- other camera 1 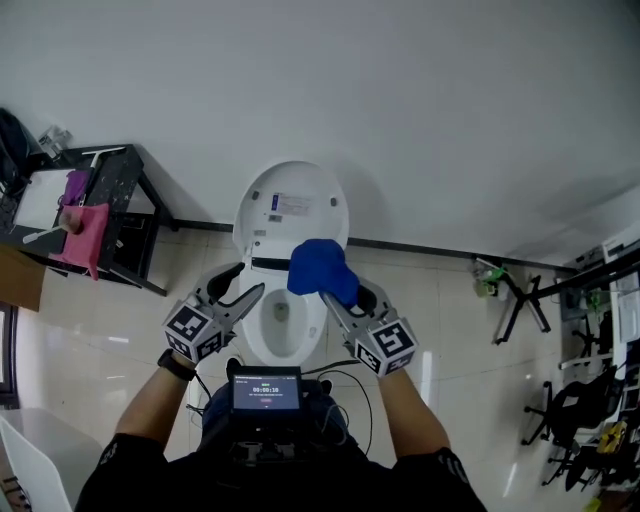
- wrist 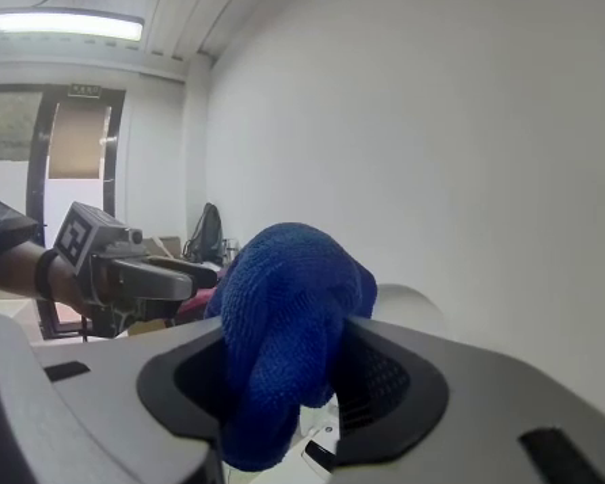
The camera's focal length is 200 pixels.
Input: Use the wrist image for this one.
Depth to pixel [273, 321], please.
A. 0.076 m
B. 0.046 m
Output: A
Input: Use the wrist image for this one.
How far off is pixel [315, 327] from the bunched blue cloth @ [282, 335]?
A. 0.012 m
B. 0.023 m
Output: A
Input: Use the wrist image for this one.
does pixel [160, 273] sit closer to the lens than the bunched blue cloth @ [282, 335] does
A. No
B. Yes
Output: A
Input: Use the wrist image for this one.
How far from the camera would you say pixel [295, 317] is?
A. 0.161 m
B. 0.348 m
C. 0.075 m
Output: C
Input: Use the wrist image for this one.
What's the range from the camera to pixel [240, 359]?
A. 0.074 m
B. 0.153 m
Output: A
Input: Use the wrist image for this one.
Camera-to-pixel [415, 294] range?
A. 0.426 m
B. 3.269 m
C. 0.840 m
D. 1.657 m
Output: A
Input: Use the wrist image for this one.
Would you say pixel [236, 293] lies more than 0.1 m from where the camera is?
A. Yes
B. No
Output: B
